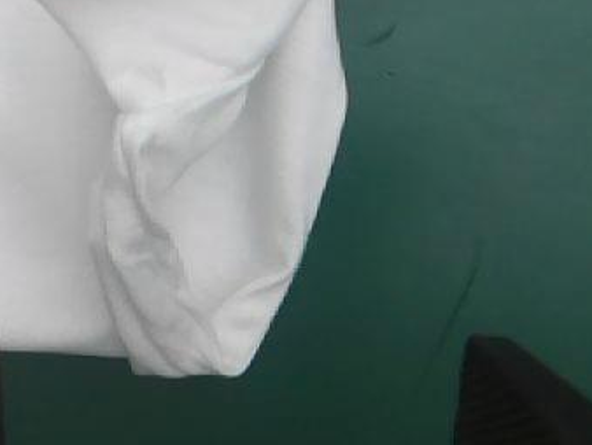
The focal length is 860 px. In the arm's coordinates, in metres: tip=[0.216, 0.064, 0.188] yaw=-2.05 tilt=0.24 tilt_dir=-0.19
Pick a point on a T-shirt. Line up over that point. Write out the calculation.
T-shirt: at (2, 74)
Spot straight below the gripper: (253, 234)
Offset right in the picture ~ -0.066 m
Offset up in the picture ~ 0.040 m
Picture right, in the arm's axes = (cos(yaw), sin(yaw)) = (cos(-2.05), sin(-2.05)) = (-0.461, -0.887)
Picture up, in the arm's axes = (-sin(yaw), cos(yaw)) = (0.887, -0.461)
Move = offset right * picture right + offset up * picture up = -0.066 * (-0.461, -0.887) + 0.040 * (0.887, -0.461) = (0.066, 0.040) m
Target = tip + move = (0.216, 0.064) + (0.066, 0.040) = (0.282, 0.104) m
Distance to move = sqrt(0.066**2 + 0.040**2) = 0.077 m
Lined up before moving (within 0.02 m)? 0.077 >= 0.02, so no
